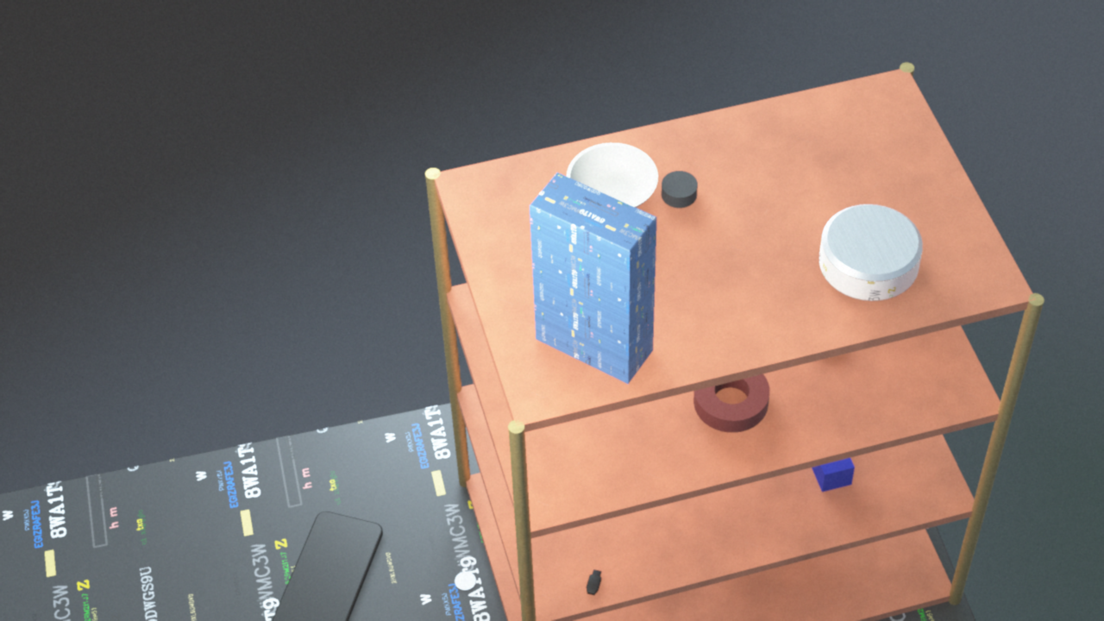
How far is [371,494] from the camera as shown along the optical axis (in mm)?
2178

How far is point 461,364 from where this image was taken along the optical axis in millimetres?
3300

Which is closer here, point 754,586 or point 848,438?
point 848,438

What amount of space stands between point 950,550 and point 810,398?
1319 mm

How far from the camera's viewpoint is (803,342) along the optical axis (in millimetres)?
1659

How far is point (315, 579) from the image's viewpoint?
2.10 meters

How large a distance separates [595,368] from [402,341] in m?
1.71

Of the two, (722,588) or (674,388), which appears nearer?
(674,388)

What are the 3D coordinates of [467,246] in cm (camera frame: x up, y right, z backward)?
(5.6, -7.4, -173.3)

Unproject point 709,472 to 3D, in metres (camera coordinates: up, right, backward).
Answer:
(-0.145, 0.141, -1.779)

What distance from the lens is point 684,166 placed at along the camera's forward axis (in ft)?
5.86

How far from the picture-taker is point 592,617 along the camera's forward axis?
206.5cm

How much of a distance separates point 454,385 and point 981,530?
1.32m

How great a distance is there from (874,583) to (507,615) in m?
0.39

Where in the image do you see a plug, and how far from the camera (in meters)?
(593, 582), 1.895 meters

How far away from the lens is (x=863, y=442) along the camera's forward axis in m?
1.79

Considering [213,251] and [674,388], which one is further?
[213,251]

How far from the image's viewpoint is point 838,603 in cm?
206.9
